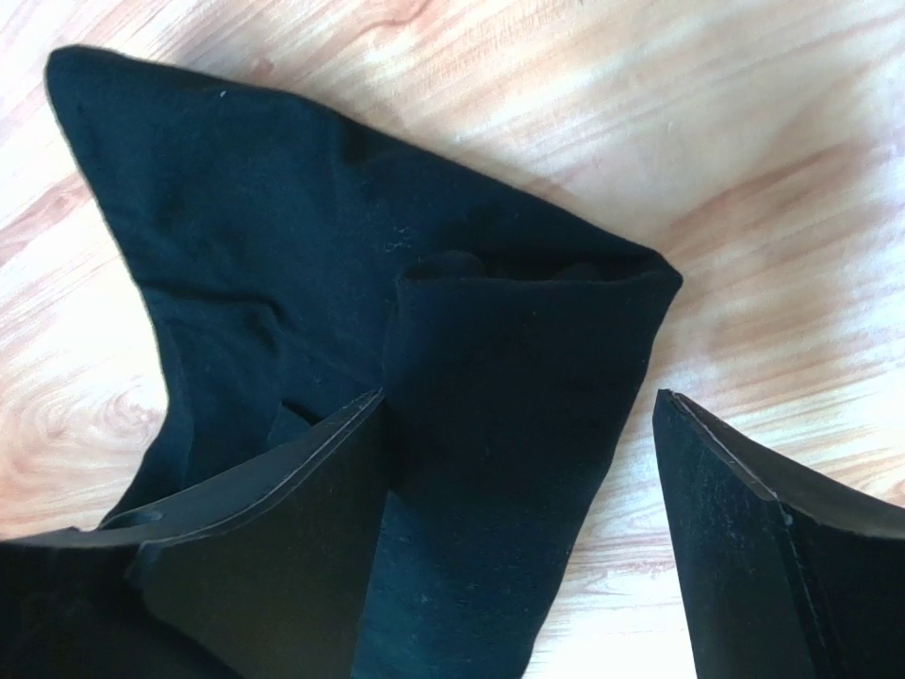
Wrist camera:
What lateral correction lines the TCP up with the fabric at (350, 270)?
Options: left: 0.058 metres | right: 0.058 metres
left: 0.058 metres
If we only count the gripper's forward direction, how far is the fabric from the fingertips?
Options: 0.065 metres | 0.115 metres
0.065 metres
